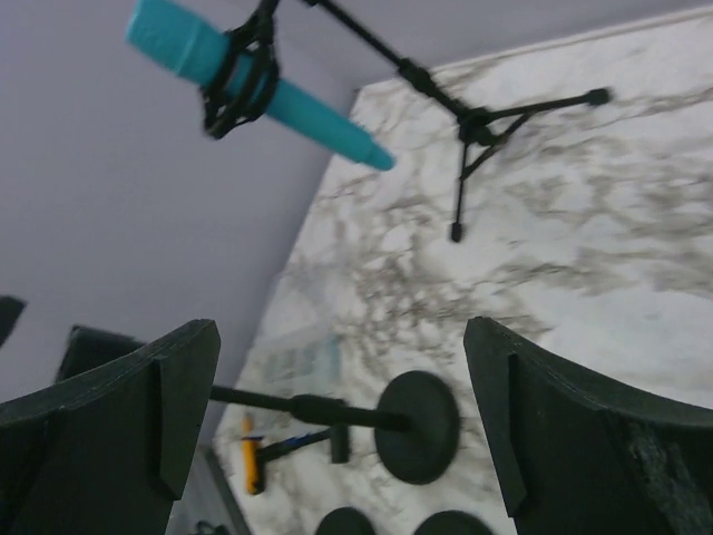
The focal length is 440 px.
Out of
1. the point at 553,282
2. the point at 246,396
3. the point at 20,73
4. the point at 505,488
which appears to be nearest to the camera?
the point at 505,488

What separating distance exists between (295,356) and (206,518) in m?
0.33

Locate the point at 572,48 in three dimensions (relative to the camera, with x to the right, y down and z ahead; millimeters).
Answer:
(221, -230, 450)

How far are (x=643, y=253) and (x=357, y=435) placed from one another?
1.147 ft

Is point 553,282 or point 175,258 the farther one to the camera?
point 175,258

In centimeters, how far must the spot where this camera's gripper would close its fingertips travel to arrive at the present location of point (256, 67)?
22.9

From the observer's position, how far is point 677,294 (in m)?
0.31

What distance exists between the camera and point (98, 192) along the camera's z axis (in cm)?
65.4

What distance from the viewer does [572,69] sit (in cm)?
44.1

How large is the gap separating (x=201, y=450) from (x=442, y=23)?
807 mm

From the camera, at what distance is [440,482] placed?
405mm

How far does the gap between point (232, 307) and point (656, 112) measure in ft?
2.24

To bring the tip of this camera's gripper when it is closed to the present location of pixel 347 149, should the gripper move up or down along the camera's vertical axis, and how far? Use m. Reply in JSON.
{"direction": "up", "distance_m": 0.125}

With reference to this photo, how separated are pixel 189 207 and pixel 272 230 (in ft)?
0.49

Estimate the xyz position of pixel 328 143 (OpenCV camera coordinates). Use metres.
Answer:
(-0.027, -0.109, 0.377)

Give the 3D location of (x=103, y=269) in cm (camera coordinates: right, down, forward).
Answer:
(-40.1, -0.1, 67.9)

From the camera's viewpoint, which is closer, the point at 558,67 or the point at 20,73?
the point at 558,67

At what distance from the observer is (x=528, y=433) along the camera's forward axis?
3.80 inches

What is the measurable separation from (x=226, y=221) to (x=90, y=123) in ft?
0.80

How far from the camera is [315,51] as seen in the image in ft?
2.46

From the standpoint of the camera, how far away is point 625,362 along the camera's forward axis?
0.32 meters

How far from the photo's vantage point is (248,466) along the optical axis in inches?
24.49

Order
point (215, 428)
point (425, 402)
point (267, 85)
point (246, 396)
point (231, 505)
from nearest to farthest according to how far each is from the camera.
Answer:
point (267, 85) → point (246, 396) → point (425, 402) → point (231, 505) → point (215, 428)

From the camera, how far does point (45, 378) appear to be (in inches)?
26.33

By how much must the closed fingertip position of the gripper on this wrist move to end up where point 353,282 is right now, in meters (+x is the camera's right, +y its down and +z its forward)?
(-0.002, -0.002, 0.464)

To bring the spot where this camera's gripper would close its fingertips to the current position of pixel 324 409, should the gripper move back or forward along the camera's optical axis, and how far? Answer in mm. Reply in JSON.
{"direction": "forward", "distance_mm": 212}
